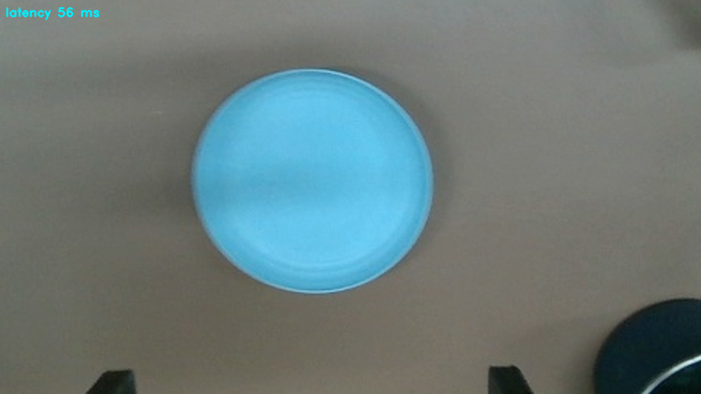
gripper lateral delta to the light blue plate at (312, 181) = left: 0.9 inches
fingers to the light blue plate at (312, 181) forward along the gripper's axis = 14.1 inches
